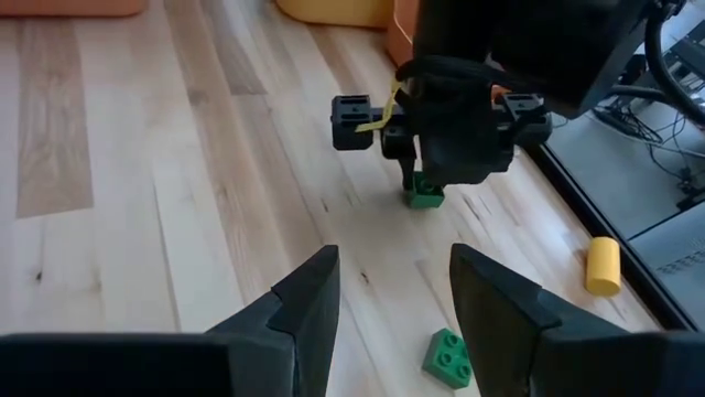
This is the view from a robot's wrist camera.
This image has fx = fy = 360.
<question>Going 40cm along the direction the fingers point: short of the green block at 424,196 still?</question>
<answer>No</answer>
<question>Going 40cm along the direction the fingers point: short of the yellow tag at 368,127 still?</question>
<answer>No</answer>
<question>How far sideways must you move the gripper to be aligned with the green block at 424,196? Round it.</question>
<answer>2in to the right</answer>
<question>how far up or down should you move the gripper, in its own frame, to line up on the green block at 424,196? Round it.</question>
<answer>3in down</answer>
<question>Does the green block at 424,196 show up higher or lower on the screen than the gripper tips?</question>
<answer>Higher</answer>
